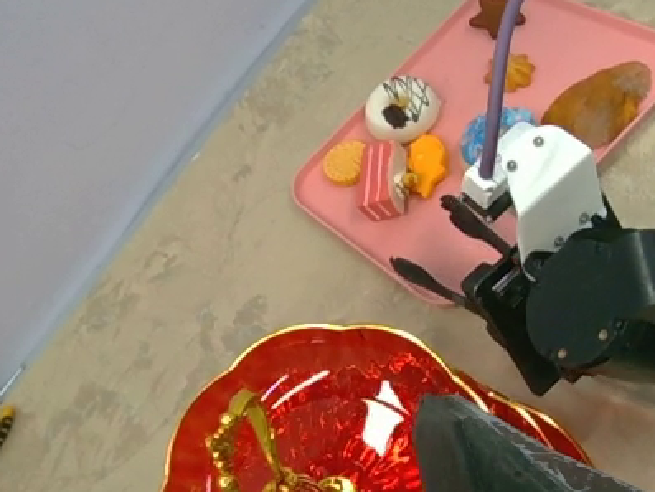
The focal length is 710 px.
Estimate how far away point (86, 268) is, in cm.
77.4
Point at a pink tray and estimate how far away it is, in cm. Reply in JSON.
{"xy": [573, 37], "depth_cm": 63.9}
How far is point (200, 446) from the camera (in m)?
0.337
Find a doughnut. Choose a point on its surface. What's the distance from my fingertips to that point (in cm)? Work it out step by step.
Where the fingertips would meet: at (214, 411), depth ≈ 14.8 cm
Doughnut: at (403, 101), depth ≈ 64.8 cm
Forward = object depth - fingertip depth = 64.8 - 14.8 = 50.0 cm
Right of the fingertips ≈ 14.7 cm
Down from the fingertips ≈ -19.8 cm
Total distance = √(forward² + right² + down²) = √(50.0² + 14.7² + (-19.8)²) = 55.8 cm
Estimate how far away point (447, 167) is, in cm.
63.0
